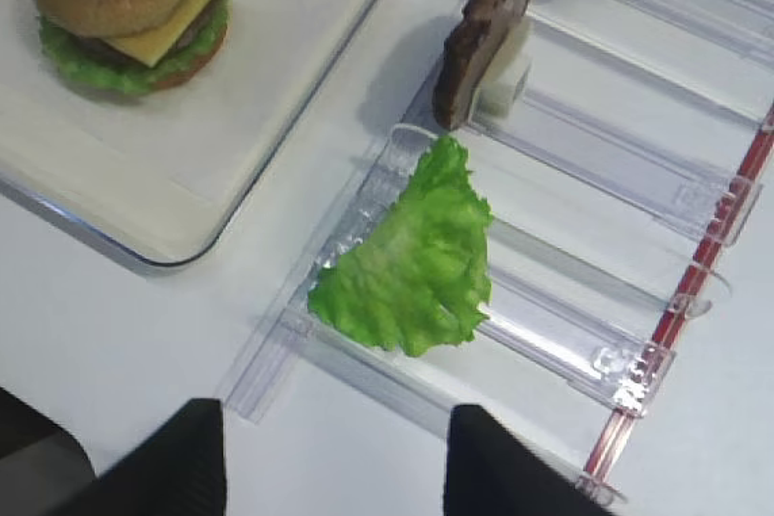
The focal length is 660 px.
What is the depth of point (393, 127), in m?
0.38
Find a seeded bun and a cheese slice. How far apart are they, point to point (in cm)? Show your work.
Seeded bun: at (89, 15), depth ≈ 33.3 cm
Cheese slice: at (146, 48), depth ≈ 34.4 cm
Difference in the image plane ≈ 2.8 cm
Depth difference = 34.4 − 33.3 = 1.1 cm
Distance = √(difference in the image plane² + depth difference²) = √(2.8² + 1.1²) = 3.0 cm
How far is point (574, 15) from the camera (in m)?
0.39
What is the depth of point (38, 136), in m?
0.39
